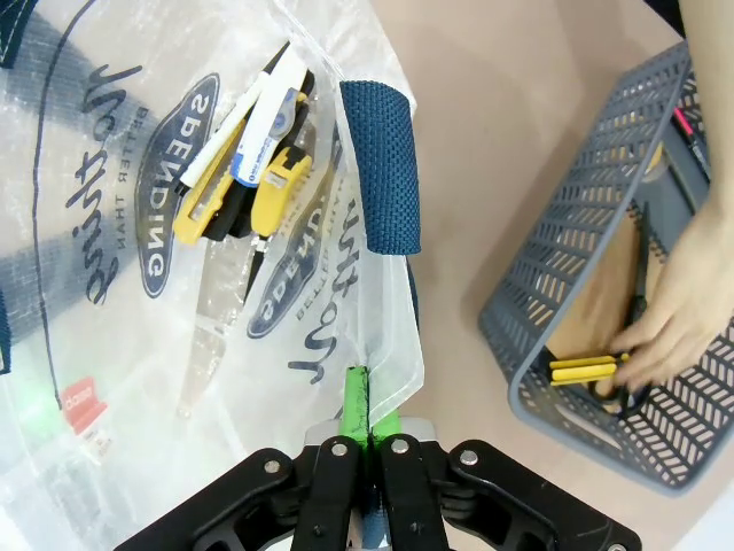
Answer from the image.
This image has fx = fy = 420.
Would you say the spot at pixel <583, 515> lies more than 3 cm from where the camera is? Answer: yes
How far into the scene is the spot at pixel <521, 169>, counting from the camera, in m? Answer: roughly 0.288 m
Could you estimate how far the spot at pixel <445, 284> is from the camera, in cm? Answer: roughly 31.1 cm
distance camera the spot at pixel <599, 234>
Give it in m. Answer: roughly 0.194 m
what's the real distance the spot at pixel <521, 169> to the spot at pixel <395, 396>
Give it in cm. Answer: roughly 23.4 cm
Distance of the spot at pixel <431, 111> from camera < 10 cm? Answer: no
